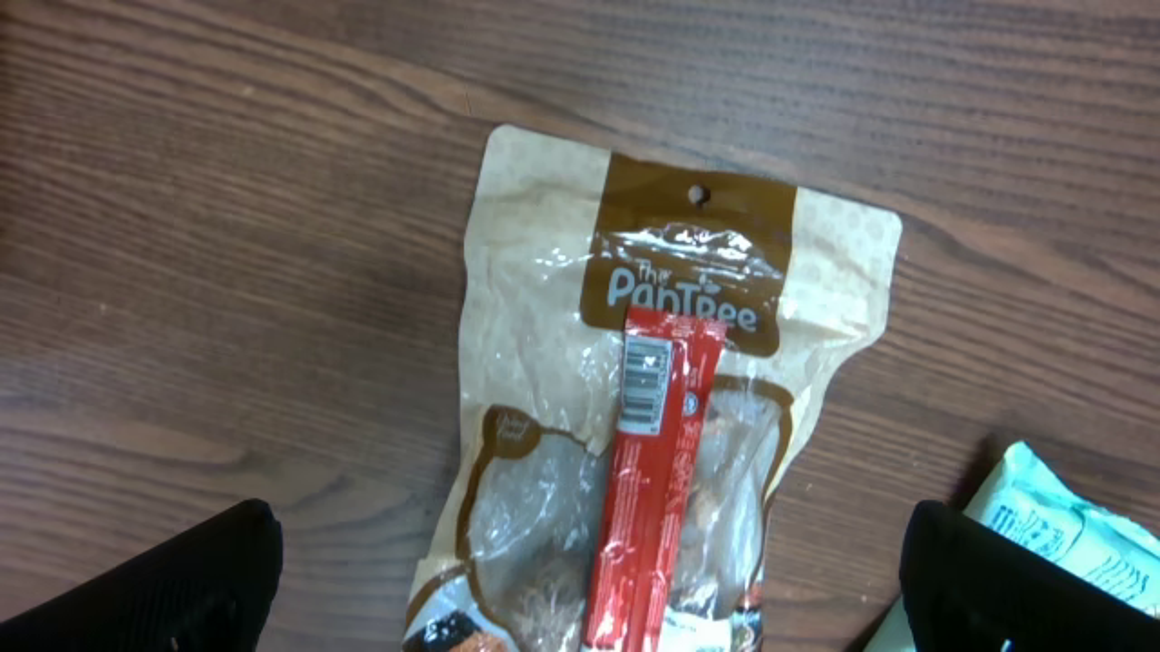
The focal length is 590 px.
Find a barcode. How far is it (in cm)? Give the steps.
Position in the image: (646, 352)
Edges: (640, 434), (649, 338)
Span in the image = sqrt((649 - 640)^2 + (434 - 338)^2) = 96 px
True span ≈ 3.2 cm
Depth = focal length * true span / span in the image = 590 * 3.2 / 96 = 19.7 cm
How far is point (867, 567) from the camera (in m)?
0.248
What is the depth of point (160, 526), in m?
0.247
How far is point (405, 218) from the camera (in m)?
0.219
